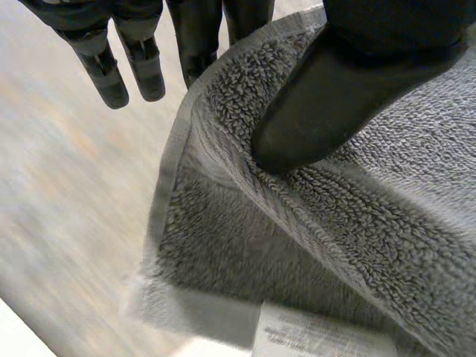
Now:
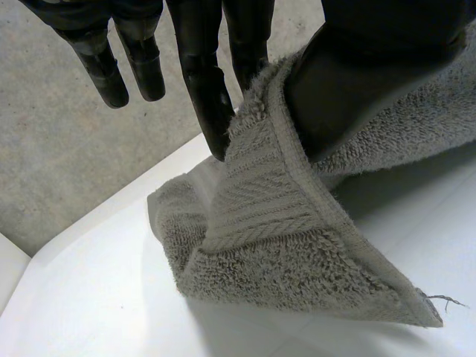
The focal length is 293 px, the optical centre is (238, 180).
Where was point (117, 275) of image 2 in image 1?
out of view
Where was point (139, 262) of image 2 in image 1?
out of view
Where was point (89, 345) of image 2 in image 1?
out of view
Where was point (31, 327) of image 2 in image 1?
out of view
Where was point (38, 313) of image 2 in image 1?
out of view
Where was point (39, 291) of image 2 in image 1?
out of view
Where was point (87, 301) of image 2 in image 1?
out of view
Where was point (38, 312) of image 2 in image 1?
out of view
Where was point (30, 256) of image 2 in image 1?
out of view
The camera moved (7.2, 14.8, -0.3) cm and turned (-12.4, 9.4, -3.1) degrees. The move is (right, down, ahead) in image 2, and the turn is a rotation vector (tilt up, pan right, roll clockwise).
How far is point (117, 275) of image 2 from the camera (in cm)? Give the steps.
In image 1: out of view, so can't triangulate
Depth by eye ≈ 33.1 cm
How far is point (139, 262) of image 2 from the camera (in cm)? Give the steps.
In image 1: out of view, so can't triangulate
Depth by eye ≈ 33.0 cm
